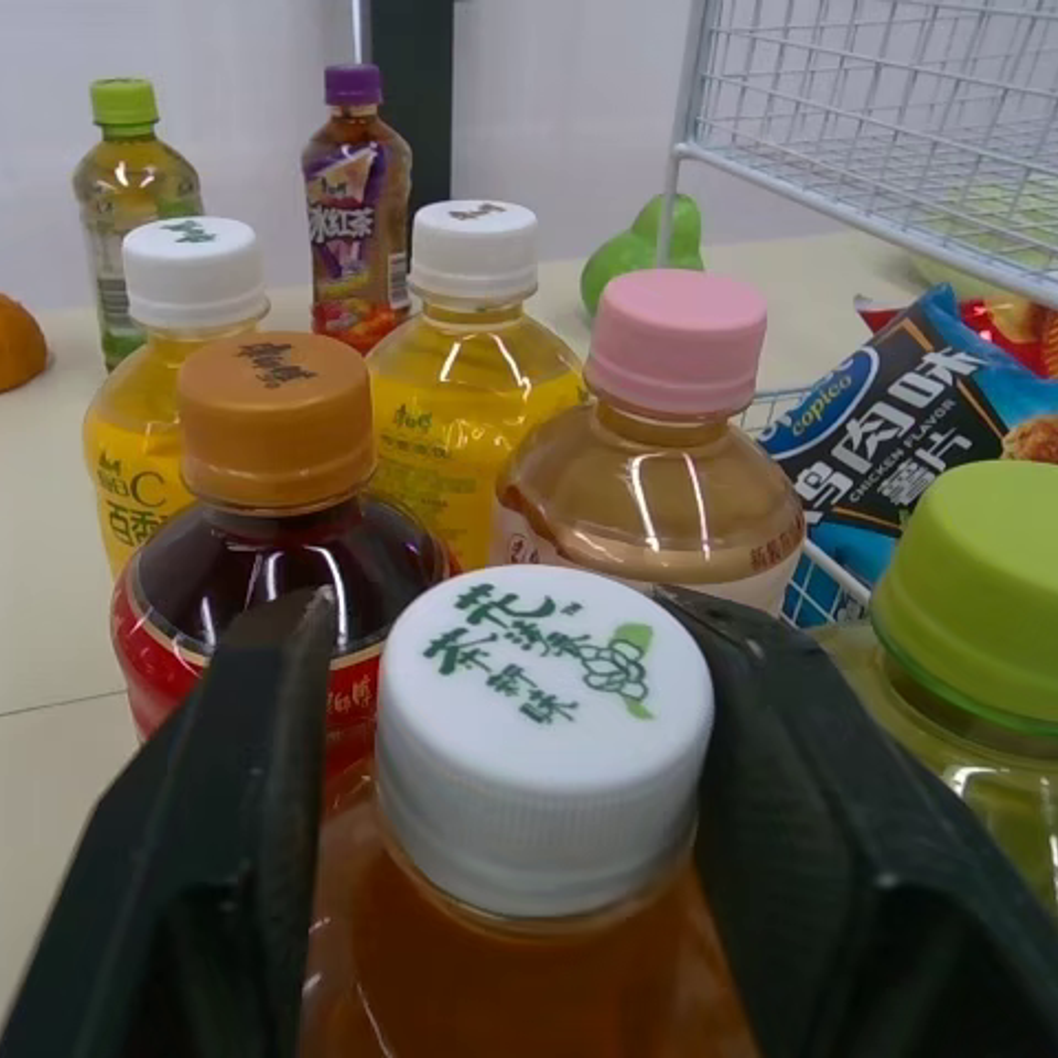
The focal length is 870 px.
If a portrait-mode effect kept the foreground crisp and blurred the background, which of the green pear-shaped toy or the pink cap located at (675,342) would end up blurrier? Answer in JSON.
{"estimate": "the green pear-shaped toy"}
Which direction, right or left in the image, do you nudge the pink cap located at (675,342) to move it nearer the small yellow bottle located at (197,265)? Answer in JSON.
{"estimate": "left"}
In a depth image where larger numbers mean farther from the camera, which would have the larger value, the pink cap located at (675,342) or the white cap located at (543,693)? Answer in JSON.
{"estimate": "the pink cap"}
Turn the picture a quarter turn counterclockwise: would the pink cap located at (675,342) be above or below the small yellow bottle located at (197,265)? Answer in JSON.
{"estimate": "above"}
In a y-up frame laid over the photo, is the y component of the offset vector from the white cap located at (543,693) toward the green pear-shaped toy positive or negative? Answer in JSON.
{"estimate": "positive"}
